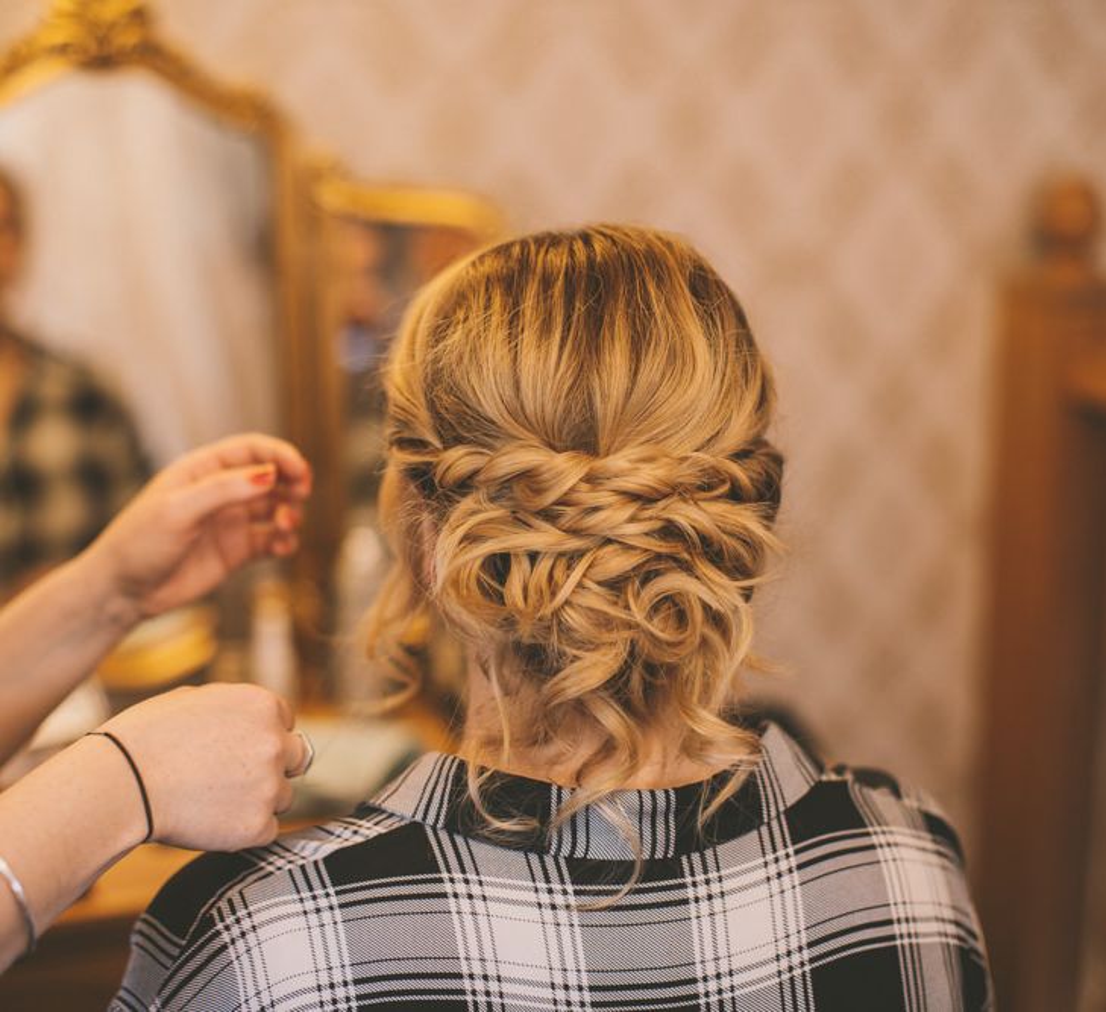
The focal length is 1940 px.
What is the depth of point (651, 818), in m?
0.904
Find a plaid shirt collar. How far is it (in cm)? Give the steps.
Pixel: (598, 824)
Endpoints: (366, 806), (816, 779)
Apparent span = √((816 − 366)² + (806 − 779)²) = 451 px
Real span ≈ 21.0 cm
Depth = focal length × real span / apparent span = 1940 × 21.0 / 451 = 90.3 cm
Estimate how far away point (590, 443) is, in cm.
91.1
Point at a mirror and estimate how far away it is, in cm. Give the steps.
Pixel: (352, 377)
Endpoints: (357, 704), (384, 190)
Apparent span = √((384 − 357)² + (704 − 190)²) = 515 px
Real span ≈ 42.1 cm
Depth = focal length × real span / apparent span = 1940 × 42.1 / 515 = 158.6 cm
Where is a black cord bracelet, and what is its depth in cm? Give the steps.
Pixel: (137, 779)
Endpoints: (108, 732), (152, 838)
Apparent span = √((152 − 108)² + (838 − 732)²) = 115 px
Real span ≈ 5.2 cm
Depth = focal length × real span / apparent span = 1940 × 5.2 / 115 = 87.7 cm
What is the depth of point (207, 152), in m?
1.495
